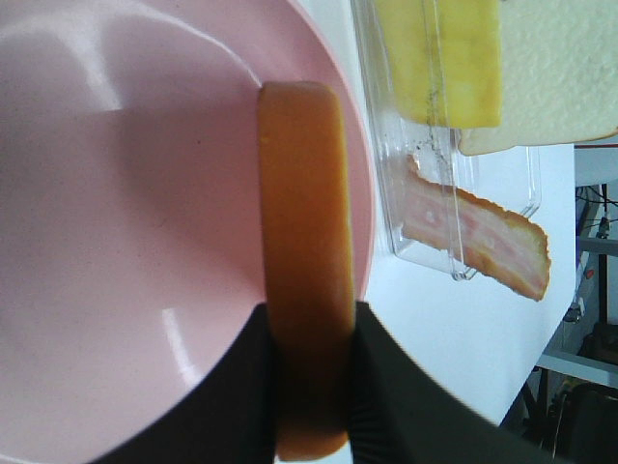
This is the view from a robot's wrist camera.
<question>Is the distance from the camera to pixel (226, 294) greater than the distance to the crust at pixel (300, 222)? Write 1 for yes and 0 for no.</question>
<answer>1</answer>
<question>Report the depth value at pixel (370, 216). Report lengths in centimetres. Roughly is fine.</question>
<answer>About 24 centimetres.</answer>
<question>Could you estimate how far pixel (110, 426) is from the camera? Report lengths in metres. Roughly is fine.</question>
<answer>About 0.18 metres.</answer>
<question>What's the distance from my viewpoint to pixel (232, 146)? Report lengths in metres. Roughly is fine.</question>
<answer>About 0.21 metres.</answer>
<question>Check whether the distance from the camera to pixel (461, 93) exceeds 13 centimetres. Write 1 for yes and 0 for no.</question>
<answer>1</answer>
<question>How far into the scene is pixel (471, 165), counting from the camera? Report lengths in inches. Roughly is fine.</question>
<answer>About 15 inches.</answer>
